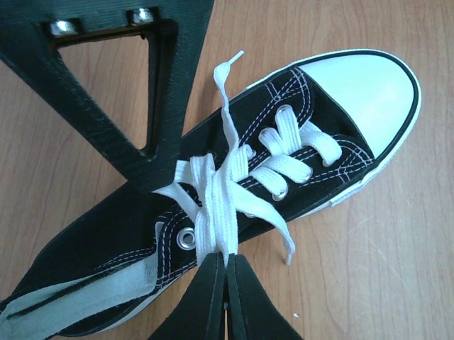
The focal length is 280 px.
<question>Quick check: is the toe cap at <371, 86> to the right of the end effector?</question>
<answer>Yes</answer>
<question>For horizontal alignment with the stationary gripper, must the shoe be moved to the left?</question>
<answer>Yes</answer>
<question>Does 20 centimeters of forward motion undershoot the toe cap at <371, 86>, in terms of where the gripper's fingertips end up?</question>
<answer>No</answer>
